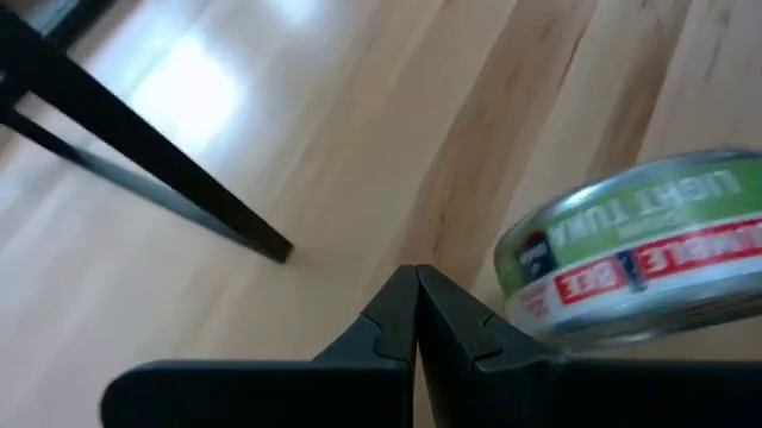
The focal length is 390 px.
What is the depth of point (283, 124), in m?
0.232
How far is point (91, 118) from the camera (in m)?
0.094
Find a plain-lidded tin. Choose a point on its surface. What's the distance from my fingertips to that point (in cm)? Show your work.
Where the fingertips would meet: pixel (419, 284), depth ≈ 11.0 cm
Plain-lidded tin: pixel (628, 263), depth ≈ 8.8 cm
Ahead = object depth - fingertip depth = 8.8 - 11.0 = -2.2 cm
Right of the fingertips ≈ 4.6 cm
Down from the fingertips ≈ -0.8 cm
Total distance = √(ahead² + right² + down²) = √((-2.2)² + 4.6² + (-0.8)²) = 5.2 cm
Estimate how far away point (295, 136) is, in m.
0.226
